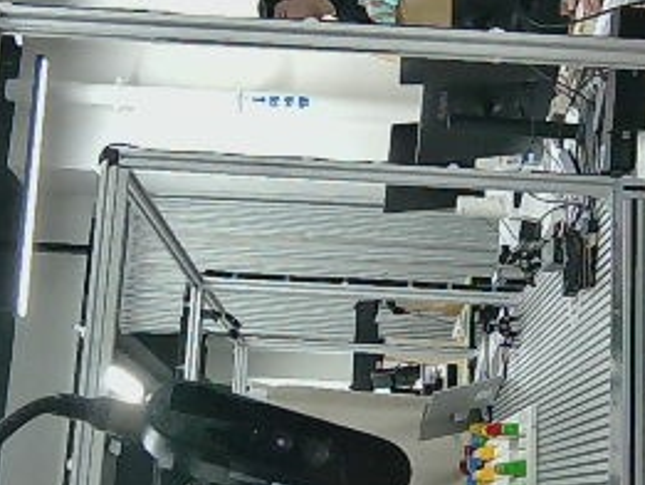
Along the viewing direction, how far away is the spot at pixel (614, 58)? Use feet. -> 4.8 ft.
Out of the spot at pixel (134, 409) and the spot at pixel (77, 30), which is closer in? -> The spot at pixel (134, 409).
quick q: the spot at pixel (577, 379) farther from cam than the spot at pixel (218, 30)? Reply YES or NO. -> YES.
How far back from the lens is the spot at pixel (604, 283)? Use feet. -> 6.7 ft.
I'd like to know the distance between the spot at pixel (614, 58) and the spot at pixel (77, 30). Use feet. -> 2.3 ft.
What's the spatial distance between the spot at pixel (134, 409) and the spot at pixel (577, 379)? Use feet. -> 6.5 ft.
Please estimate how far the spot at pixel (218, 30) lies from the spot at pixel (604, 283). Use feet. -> 3.0 ft.
